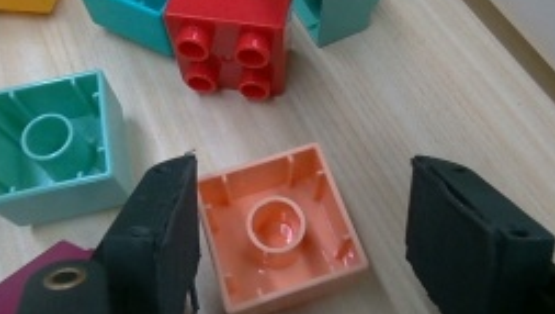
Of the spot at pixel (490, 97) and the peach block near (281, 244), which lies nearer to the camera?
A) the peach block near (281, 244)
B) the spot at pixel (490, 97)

A) the peach block near (281, 244)

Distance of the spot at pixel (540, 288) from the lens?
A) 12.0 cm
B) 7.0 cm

B) 7.0 cm

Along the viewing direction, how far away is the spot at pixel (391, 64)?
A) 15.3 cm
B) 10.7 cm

A) 15.3 cm

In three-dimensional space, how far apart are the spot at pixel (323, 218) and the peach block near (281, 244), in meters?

0.013 m.

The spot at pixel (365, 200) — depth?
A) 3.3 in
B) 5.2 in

B) 5.2 in

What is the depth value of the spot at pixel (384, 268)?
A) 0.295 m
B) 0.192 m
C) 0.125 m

C) 0.125 m

